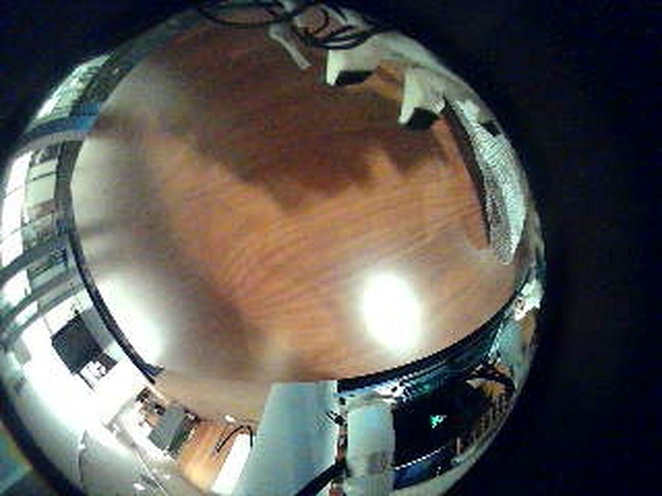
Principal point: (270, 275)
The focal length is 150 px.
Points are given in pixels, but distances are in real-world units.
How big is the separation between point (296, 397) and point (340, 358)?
90.7 centimetres

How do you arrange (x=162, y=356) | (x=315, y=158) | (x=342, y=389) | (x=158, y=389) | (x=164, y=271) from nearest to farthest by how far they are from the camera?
(x=315, y=158), (x=164, y=271), (x=342, y=389), (x=162, y=356), (x=158, y=389)

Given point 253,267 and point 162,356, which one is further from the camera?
point 162,356

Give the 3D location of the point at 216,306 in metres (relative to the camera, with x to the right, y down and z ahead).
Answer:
(-0.054, 0.032, 0.149)

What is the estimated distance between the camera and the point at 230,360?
7.18 inches

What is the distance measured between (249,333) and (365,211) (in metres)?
0.15

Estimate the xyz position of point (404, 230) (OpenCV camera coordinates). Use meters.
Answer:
(0.090, -0.030, 0.080)

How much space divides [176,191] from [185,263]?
2.66 inches

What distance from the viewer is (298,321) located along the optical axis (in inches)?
5.11

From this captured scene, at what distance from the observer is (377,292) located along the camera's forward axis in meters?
0.10

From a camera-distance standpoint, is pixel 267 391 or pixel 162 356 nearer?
pixel 162 356

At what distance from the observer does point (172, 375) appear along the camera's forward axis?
234.0 cm

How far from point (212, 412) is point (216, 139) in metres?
4.55

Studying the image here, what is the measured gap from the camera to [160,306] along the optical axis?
0.597 ft

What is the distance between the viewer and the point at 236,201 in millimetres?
104

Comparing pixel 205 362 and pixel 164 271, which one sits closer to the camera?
pixel 164 271

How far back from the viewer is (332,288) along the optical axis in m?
0.11

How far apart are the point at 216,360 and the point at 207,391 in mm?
2833

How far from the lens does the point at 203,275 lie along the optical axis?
0.14 meters

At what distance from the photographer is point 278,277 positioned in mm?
119

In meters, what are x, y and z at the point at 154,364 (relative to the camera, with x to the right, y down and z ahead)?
(-0.304, 0.238, 0.311)

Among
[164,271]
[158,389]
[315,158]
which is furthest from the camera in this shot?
[158,389]

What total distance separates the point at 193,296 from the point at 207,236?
0.230 feet
